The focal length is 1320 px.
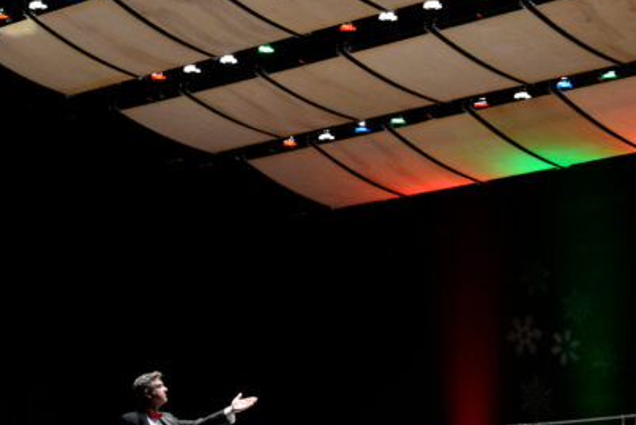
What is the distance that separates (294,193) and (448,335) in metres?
3.17

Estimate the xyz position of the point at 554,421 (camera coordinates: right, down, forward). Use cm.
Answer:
(309, 272, 1722)

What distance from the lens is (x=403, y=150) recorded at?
58.4ft

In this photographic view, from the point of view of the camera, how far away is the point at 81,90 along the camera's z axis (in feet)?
55.5

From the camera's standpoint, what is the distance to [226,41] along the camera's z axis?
15175 millimetres

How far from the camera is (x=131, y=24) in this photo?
48.9ft

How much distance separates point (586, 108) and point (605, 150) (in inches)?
53.5

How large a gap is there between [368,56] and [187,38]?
2.09 meters

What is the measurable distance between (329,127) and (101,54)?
3.37 metres

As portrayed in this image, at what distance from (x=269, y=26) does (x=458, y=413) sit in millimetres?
6486

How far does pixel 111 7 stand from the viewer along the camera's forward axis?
14.6 meters

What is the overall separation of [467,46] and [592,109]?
2195mm

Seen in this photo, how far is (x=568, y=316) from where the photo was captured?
17.5 meters

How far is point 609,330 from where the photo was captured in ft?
56.0

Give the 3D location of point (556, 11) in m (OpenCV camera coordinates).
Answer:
(2.51, -2.11, 14.03)

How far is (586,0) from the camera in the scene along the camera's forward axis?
45.1 ft

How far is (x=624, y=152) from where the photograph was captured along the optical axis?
17.3 metres

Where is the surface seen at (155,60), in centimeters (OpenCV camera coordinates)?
(-193, -180, 1577)
